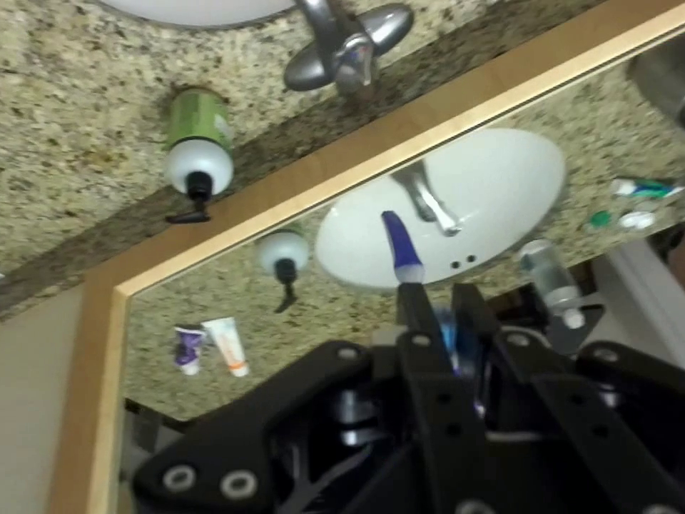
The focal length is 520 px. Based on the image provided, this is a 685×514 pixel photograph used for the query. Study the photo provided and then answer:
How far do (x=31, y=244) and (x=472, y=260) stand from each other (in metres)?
0.701

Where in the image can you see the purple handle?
(399,239)

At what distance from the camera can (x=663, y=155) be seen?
79.5 centimetres

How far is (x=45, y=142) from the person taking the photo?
626mm

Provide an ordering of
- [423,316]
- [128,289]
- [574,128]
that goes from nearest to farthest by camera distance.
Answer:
[423,316]
[128,289]
[574,128]

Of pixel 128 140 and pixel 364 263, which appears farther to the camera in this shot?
pixel 364 263

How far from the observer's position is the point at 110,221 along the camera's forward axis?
2.359 feet

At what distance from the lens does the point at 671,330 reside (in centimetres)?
193.5

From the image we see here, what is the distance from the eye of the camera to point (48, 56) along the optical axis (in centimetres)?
55.0

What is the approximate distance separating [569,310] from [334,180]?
514 mm

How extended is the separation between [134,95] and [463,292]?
0.553 m

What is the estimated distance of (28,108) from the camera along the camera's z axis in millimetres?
591

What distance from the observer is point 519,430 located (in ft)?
0.361

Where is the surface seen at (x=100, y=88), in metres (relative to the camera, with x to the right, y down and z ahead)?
(-0.269, -0.188, 0.587)

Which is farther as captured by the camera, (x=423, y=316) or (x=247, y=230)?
(x=247, y=230)

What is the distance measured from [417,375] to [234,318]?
34.53 inches

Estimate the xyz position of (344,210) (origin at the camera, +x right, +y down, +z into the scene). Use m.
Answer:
(0.003, -0.070, 0.785)

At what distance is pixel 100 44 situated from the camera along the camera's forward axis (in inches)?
21.64
